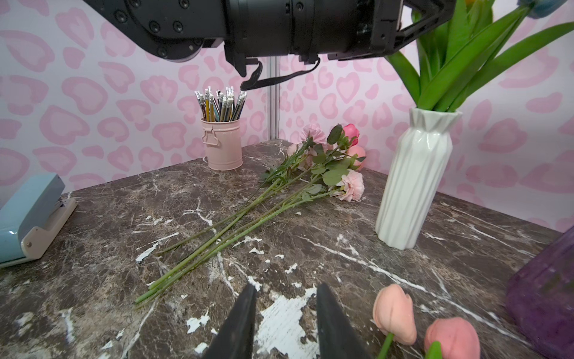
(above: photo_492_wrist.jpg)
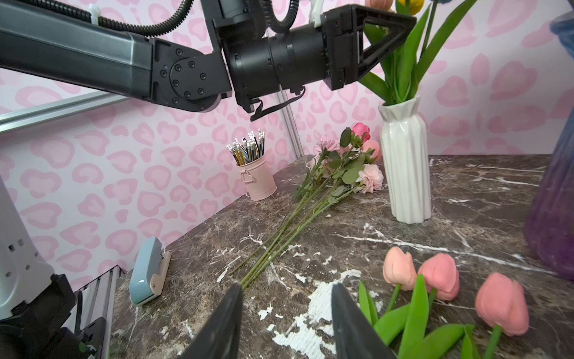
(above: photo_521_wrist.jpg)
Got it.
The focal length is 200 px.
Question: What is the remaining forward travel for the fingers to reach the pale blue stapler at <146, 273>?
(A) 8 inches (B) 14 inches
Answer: A

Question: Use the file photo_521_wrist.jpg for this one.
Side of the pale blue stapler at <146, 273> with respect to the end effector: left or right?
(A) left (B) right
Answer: A

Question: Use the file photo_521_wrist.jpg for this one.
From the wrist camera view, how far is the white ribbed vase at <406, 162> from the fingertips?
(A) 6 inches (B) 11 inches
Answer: B

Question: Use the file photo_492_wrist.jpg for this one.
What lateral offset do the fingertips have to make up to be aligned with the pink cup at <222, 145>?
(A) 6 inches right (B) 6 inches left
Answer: B

